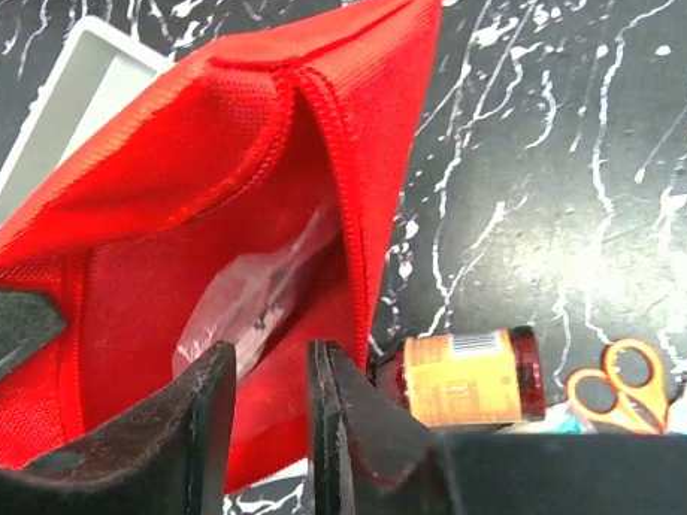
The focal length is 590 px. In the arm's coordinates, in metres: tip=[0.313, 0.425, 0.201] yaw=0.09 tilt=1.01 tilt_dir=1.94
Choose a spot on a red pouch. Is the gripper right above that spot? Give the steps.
Red pouch: at (212, 170)
Spot straight below the gripper: (409, 338)
Gap right in the picture: about 0.002 m
Gap up in the picture: about 0.038 m
Picture right, in the arm's axes = (cos(yaw), sin(yaw)) = (cos(0.09), sin(0.09)) = (0.996, 0.090)
Picture up, in the arm's axes = (-sin(yaw), cos(yaw)) = (-0.090, 0.996)
Move = gap right * picture right + gap up * picture up = 0.002 * (0.996, 0.090) + 0.038 * (-0.090, 0.996) = (-0.001, 0.038) m
Goal = tip + move = (0.313, 0.425) + (-0.001, 0.038) = (0.312, 0.463) m
Length of the move = sqrt((-0.001)^2 + 0.038^2) = 0.038 m
Lined up (within 0.02 m)? 0.038 >= 0.02, so no
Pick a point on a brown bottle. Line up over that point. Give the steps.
Brown bottle: at (454, 379)
Spot straight below the gripper: (409, 338)
Gap right in the picture: about 0.029 m
Gap up in the picture: about -0.018 m
Picture right, in the arm's axes = (cos(yaw), sin(yaw)) = (cos(0.09), sin(0.09)) = (0.996, 0.090)
Picture up, in the arm's axes = (-sin(yaw), cos(yaw)) = (-0.090, 0.996)
Move = gap right * picture right + gap up * picture up = 0.029 * (0.996, 0.090) + (-0.018) * (-0.090, 0.996) = (0.031, -0.015) m
Goal = tip + move = (0.313, 0.425) + (0.031, -0.015) = (0.344, 0.410) m
Length of the move = sqrt(0.031^2 + (-0.015)^2) = 0.034 m
Lined up before the move (within 0.02 m)? 0.034 >= 0.02, so no
